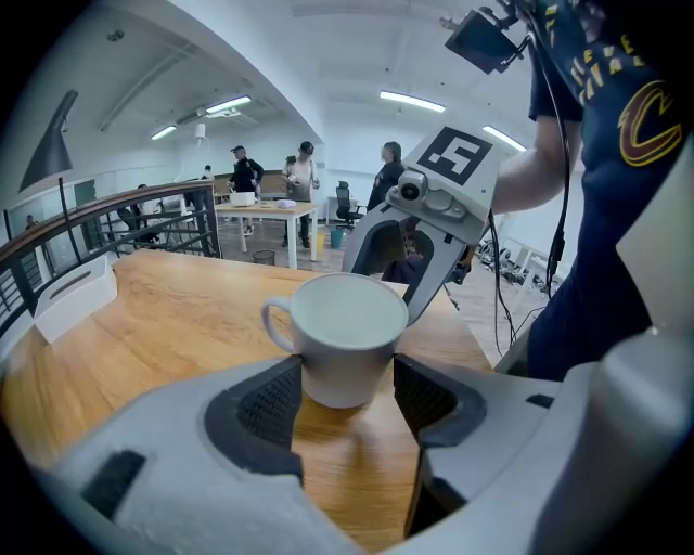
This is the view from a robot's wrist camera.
Need depth of point 226,210 from the camera.
=> That's 1222 millimetres.
Depth estimate for point 415,302, please.
=> The depth is 129 millimetres.
How much farther off is point 227,339 than point 419,297?
=> Around 46 millimetres, I think.
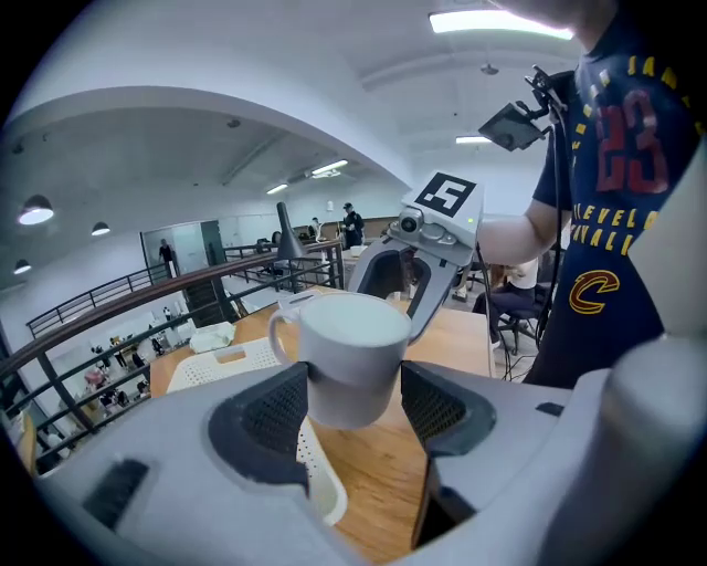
Need depth of point 377,201 from the camera.
=> That's 4811 millimetres.
Depth estimate for point 383,187, please.
=> The depth is 4569 millimetres.
How much farther off is point 361,187 than point 304,391?
=> Around 4811 millimetres, I think.
